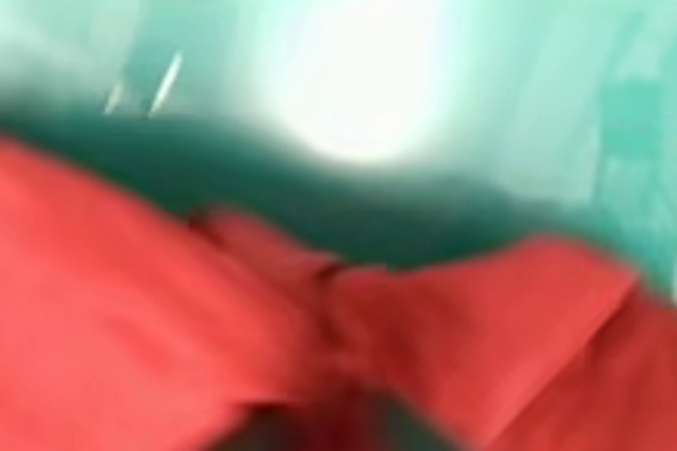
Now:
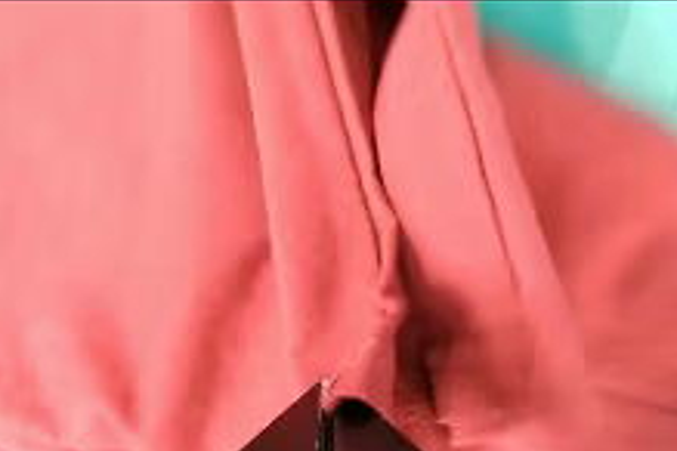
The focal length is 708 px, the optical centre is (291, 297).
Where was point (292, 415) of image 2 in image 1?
on the gripper
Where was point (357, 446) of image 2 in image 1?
on the gripper
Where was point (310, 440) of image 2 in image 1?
on the gripper
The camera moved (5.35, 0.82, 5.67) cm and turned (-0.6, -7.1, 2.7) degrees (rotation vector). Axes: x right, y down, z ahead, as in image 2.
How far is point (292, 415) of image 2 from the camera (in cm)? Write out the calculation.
In image 1: it moves with the camera, so can't triangulate
Depth ≈ 14.5 cm
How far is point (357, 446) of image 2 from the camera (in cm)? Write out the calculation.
In image 1: it moves with the camera, so can't triangulate
Depth ≈ 12.9 cm
